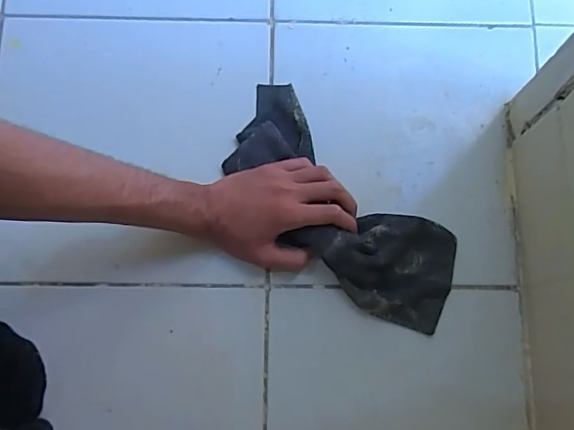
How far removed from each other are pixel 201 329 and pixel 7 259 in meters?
0.210

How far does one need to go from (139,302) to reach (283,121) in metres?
0.238

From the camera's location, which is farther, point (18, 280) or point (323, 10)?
point (323, 10)

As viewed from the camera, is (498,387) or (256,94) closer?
(498,387)

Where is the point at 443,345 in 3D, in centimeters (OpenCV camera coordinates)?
(15.6, 13.0, 50.9)

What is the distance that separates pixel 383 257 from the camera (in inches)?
19.84

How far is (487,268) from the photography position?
52.6cm

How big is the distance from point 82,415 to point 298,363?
0.212 meters

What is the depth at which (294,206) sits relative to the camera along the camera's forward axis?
491 millimetres

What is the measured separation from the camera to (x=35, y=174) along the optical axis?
13.65 inches

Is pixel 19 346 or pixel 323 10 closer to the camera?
pixel 19 346

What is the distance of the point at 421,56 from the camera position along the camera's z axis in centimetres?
59.0

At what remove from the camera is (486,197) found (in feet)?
1.785

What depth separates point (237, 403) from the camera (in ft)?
1.653

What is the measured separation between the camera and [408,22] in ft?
1.956

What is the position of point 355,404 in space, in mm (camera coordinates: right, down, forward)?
(68, 186, 503)

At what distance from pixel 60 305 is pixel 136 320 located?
77 mm

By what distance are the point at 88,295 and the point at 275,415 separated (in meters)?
0.220

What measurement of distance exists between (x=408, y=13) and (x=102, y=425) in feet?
1.776

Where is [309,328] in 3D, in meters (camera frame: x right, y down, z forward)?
(0.022, 0.114, 0.517)

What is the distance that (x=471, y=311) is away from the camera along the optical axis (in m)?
0.517
